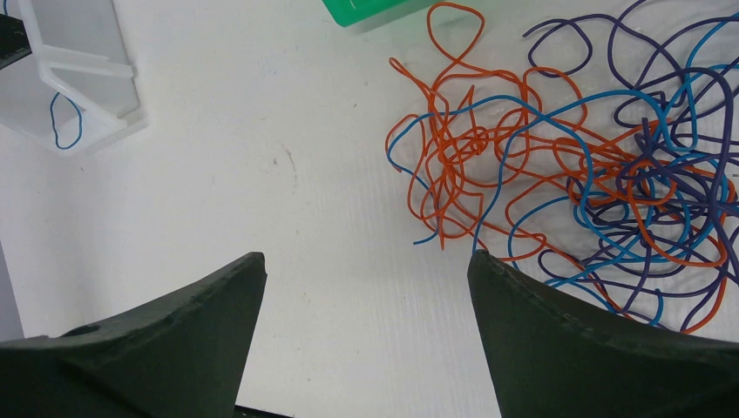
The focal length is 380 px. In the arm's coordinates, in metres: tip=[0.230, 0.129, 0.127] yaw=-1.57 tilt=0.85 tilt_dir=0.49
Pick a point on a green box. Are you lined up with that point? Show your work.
Green box: pixel (345, 16)
Going straight down, the gripper lands at: (440, 214)
Error right in the image: about -0.054 m
Error up in the image: about 0.121 m
Image right, in the arm's axes = (cos(yaw), sin(yaw)) = (cos(-1.57), sin(-1.57)) = (0.001, -1.000)
Image up, in the arm's axes = (-sin(yaw), cos(yaw)) = (1.000, 0.001)
Move = error right * image right + error up * image up = -0.054 * (0.001, -1.000) + 0.121 * (1.000, 0.001) = (0.121, 0.054) m
New position = tip + move = (0.230, 0.129) + (0.121, 0.054) = (0.351, 0.183) m
Distance to move = sqrt(0.121^2 + 0.054^2) = 0.133 m
Lined up (within 0.02 m)? 0.133 >= 0.02, so no
